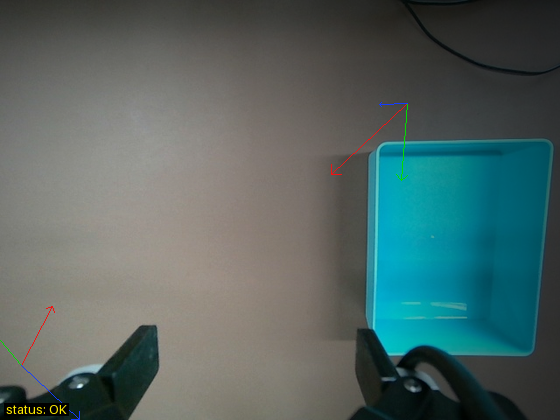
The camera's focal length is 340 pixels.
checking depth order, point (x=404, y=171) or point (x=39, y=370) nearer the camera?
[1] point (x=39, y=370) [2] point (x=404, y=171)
[2] point (x=404, y=171)
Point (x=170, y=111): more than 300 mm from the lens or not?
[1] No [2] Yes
[2] Yes
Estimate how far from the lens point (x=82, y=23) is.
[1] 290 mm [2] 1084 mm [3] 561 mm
[3] 561 mm
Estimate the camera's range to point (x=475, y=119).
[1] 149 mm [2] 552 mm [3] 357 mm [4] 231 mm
[2] 552 mm
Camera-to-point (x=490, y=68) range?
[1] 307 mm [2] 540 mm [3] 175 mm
[2] 540 mm
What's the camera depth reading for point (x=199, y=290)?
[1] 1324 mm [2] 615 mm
[2] 615 mm
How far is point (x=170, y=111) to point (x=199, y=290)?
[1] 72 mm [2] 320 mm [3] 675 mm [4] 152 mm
[2] 320 mm
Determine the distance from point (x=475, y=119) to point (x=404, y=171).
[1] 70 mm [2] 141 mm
[2] 141 mm
